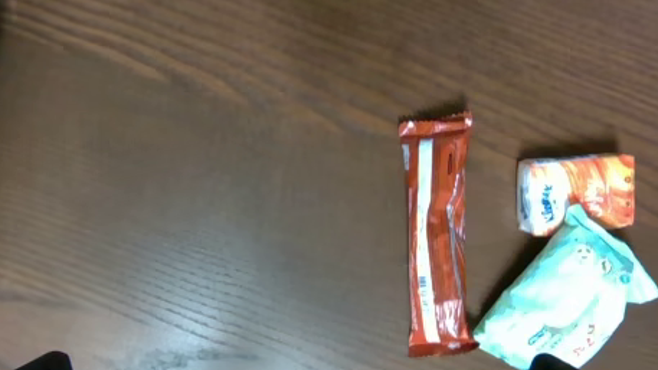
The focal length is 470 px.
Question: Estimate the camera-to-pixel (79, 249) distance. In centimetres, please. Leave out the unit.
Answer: 33.9

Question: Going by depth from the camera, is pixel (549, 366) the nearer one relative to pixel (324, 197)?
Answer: yes

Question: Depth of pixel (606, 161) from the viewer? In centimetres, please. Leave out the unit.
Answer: 34.2

